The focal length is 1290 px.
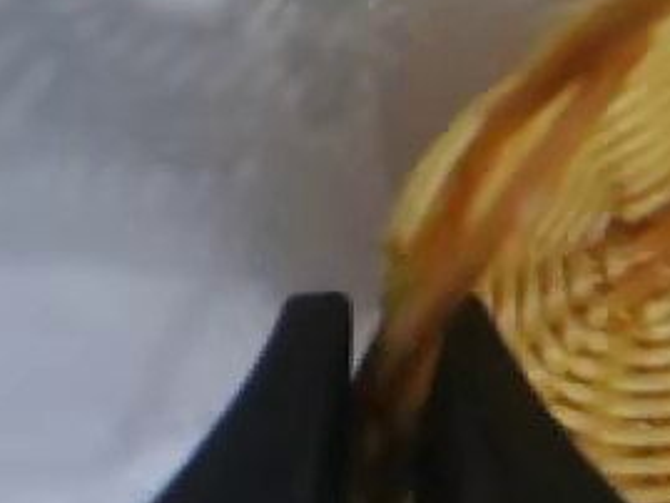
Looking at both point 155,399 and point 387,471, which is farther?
point 155,399

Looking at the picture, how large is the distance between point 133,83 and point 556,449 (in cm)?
7.8

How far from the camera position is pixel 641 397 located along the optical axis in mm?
169

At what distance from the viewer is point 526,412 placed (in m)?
0.10

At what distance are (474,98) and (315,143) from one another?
0.071 feet

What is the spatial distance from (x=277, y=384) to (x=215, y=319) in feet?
0.22

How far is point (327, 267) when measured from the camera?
0.554ft

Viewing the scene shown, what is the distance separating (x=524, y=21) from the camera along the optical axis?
0.528ft

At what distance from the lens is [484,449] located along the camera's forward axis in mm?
93

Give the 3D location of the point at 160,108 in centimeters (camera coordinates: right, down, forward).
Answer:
(-2.1, -1.7, 15.3)

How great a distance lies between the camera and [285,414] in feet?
0.32

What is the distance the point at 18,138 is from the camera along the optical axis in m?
0.15

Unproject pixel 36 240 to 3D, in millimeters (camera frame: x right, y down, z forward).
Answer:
(-36, -2, 156)

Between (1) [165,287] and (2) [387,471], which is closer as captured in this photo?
(2) [387,471]

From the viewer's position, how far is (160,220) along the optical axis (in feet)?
0.52

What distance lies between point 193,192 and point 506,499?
0.267ft

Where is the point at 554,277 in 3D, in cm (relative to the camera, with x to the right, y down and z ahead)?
(2.7, 0.3, 16.0)

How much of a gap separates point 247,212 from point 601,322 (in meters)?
0.05

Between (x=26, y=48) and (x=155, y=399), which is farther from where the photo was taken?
(x=155, y=399)

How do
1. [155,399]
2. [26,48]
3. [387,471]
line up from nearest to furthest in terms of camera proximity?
[387,471] → [26,48] → [155,399]

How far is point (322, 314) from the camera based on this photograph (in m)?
0.12

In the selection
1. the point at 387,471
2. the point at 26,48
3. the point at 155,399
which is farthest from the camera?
the point at 155,399

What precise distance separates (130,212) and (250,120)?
0.060ft
